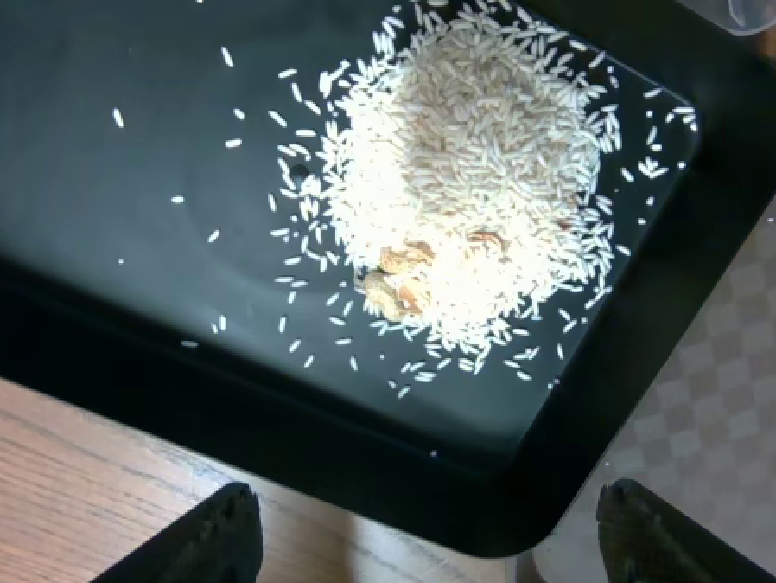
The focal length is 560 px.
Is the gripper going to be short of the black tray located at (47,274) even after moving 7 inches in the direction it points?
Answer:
Nope.
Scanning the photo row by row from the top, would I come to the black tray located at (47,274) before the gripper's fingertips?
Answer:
Yep.
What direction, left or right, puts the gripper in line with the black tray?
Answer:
Left.
